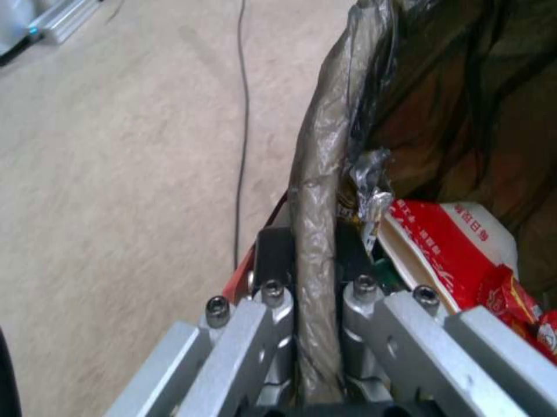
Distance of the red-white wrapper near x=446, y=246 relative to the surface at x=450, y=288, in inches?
1.3 in
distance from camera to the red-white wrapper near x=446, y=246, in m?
0.288 m
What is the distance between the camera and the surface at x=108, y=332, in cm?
39.1 cm
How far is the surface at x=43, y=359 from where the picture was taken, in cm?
38.0 cm
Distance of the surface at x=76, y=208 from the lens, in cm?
51.5 cm
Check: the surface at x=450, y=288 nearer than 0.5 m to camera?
yes
